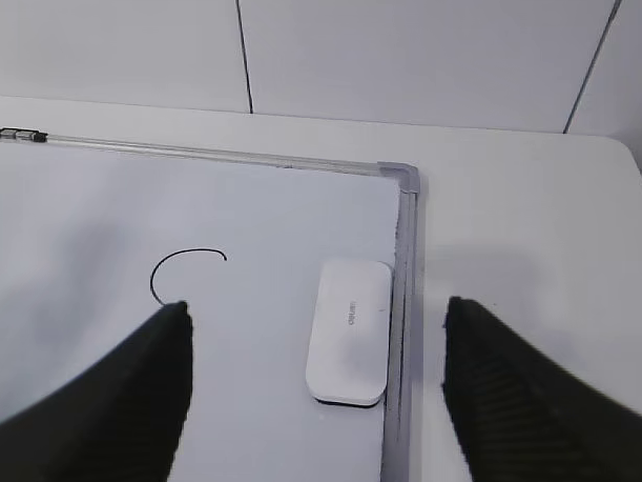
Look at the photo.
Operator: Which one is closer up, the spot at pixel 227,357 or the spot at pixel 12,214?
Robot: the spot at pixel 227,357
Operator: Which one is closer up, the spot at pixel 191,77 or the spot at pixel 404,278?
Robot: the spot at pixel 404,278
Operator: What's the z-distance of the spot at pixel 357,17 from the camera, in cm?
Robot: 55.9 cm
